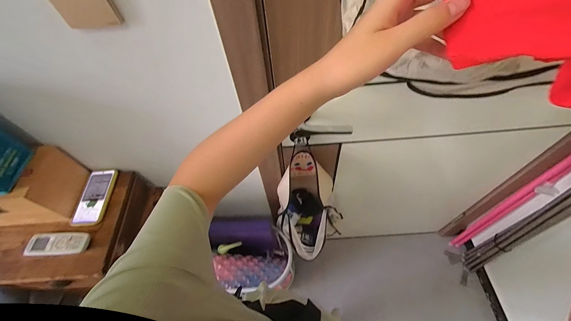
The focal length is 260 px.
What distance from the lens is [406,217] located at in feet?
4.807

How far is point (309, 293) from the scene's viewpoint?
51.62 inches

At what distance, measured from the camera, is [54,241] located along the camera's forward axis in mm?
663

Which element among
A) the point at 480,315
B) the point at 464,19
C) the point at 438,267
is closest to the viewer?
the point at 464,19

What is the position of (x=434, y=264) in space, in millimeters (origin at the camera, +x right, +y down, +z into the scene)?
(808, 561, 1385)

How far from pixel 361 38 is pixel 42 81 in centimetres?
86.0

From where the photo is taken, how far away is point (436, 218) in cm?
145.1

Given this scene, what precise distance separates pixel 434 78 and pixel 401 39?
230 mm

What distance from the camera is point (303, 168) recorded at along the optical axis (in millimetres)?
815

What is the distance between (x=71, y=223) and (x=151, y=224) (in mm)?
609

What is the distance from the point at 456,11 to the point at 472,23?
1.5 centimetres

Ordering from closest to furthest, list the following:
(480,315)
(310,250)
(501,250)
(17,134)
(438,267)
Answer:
(17,134)
(310,250)
(501,250)
(480,315)
(438,267)

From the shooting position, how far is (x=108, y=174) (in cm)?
77.6

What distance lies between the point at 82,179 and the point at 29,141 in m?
0.156

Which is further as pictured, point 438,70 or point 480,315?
point 480,315

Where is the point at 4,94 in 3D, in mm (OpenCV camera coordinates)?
(-666, -157, 607)

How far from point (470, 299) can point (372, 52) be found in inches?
61.37

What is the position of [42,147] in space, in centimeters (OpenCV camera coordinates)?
(-62.4, -3.3, 65.9)

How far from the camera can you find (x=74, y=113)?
84.4 cm

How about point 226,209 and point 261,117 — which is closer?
point 261,117

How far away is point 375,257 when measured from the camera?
145.8 cm

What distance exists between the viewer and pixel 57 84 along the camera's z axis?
720 millimetres
